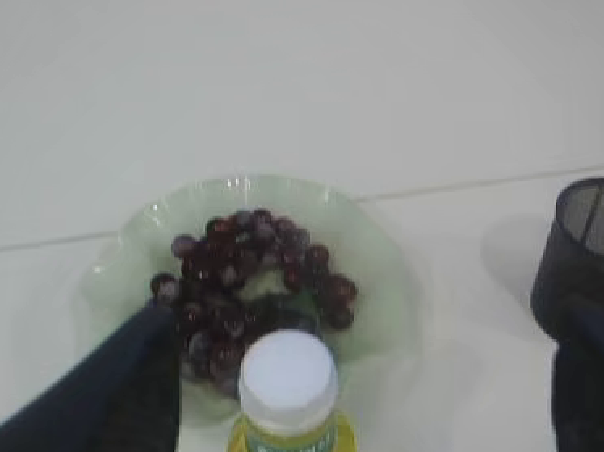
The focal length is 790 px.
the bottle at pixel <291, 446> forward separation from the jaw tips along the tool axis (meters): 0.165
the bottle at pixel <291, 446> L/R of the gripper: left
